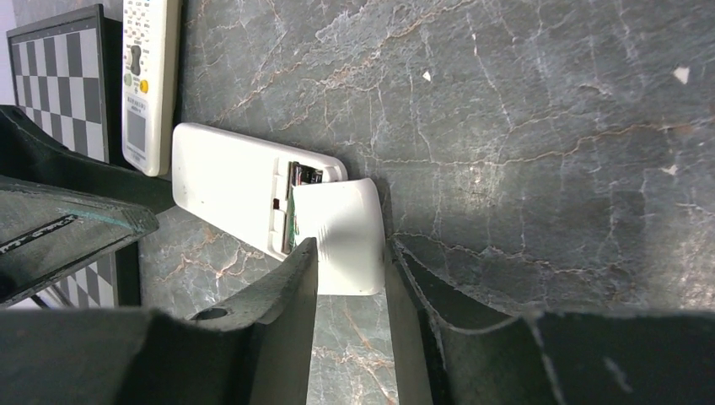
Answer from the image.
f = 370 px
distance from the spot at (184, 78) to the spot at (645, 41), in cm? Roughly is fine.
It's about 24 centimeters.

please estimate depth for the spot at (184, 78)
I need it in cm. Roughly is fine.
24 centimeters or so.

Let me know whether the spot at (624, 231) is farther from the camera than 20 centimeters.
no

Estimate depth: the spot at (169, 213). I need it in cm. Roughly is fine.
About 28 centimeters from the camera.

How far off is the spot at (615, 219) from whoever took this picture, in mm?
The depth is 104 millimeters.

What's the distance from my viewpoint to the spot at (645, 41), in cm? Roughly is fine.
Maybe 10 centimeters.

